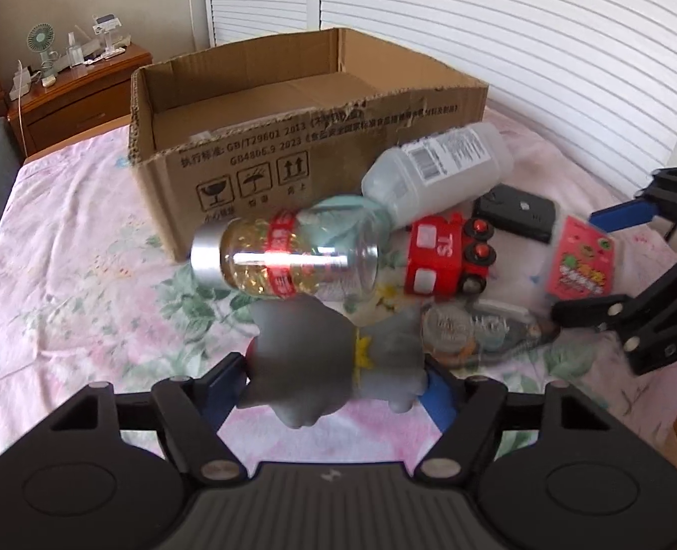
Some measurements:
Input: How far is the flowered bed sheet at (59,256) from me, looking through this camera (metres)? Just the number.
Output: 0.228
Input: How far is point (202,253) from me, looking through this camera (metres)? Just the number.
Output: 0.189
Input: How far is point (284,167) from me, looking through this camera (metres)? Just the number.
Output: 0.213
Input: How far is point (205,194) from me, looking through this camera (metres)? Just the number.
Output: 0.198
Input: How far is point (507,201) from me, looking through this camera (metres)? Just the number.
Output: 0.260
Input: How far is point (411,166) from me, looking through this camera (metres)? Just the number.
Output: 0.197
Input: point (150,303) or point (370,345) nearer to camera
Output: point (370,345)
